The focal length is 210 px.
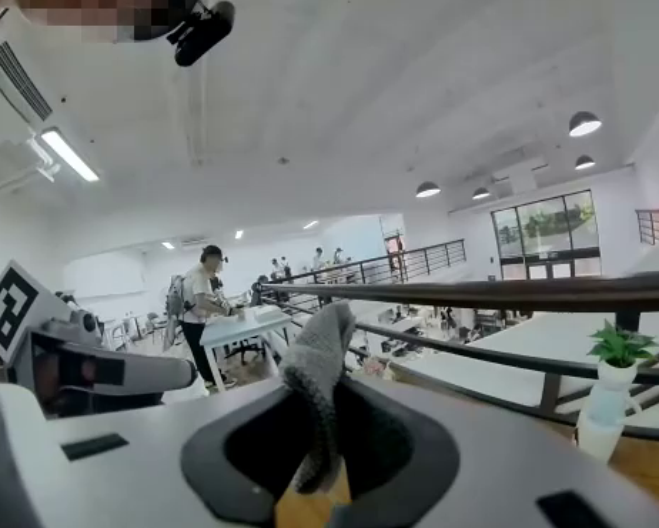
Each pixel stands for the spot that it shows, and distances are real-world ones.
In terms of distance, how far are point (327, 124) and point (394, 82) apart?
4.089 feet

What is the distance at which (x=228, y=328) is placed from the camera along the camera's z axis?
1.799 metres

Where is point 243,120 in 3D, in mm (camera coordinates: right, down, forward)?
(-1261, -2130, 2741)

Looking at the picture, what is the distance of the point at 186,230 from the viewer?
11.164ft

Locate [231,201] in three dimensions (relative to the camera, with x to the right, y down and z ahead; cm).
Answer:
(-174.2, -111.9, 359.7)

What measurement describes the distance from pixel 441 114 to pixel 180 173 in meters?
4.638

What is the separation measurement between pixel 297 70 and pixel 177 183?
2639mm

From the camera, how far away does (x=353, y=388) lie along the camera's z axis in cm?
8.6

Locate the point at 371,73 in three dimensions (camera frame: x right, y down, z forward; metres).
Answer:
(0.576, -2.550, 2.342)

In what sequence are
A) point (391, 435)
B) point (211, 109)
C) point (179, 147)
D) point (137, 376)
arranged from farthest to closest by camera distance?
point (179, 147)
point (211, 109)
point (137, 376)
point (391, 435)

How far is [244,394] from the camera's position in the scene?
75 mm

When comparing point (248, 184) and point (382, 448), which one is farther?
point (248, 184)

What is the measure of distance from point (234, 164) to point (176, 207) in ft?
4.192

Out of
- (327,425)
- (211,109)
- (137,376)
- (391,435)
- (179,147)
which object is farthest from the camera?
(179,147)

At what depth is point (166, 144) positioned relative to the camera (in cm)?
258.0

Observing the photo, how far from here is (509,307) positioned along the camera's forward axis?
0.480 m

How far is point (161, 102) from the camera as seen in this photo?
6.181 feet

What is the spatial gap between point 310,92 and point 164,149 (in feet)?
7.793

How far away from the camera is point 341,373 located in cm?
9.9

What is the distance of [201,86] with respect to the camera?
6.274ft

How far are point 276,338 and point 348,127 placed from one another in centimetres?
364.3

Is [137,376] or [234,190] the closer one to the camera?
[137,376]

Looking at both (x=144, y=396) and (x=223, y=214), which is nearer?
(x=144, y=396)
